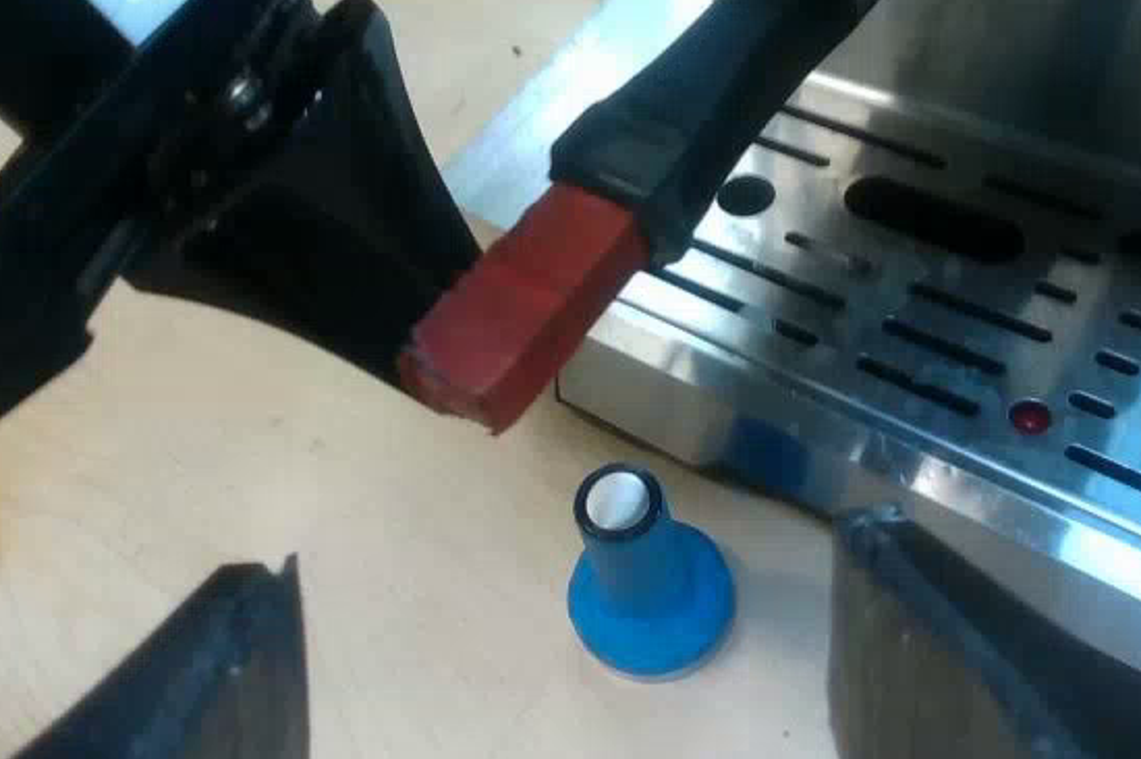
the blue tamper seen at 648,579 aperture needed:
1.9in
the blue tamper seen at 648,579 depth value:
13.9in
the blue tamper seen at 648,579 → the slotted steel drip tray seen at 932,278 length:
4.9in
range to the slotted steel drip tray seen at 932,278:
14.9in
